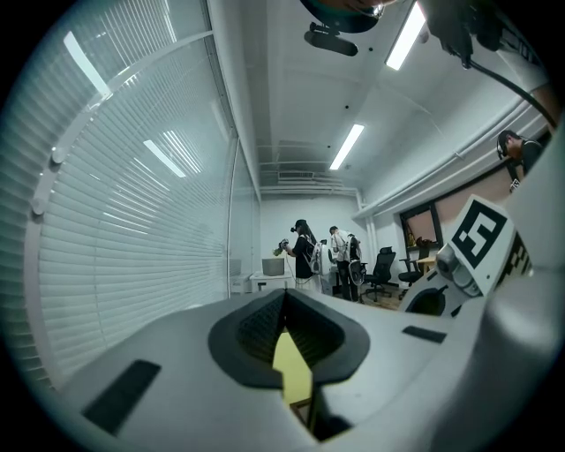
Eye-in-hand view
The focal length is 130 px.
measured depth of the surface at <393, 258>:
2.18 m
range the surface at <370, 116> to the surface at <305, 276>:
2.84 m
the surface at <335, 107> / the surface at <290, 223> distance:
2.60 m
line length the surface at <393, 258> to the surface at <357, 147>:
2.43 m
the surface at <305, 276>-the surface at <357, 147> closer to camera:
the surface at <305, 276>
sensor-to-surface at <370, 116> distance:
1.69 m
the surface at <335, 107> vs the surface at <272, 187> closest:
the surface at <335, 107>
